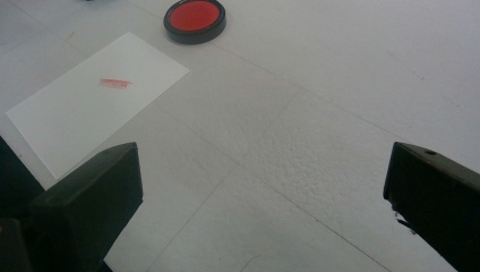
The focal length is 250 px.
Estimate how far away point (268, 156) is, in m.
0.19
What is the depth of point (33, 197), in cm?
18.7
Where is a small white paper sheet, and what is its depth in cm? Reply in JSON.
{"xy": [67, 118], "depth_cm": 22.5}
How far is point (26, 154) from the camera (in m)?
0.21
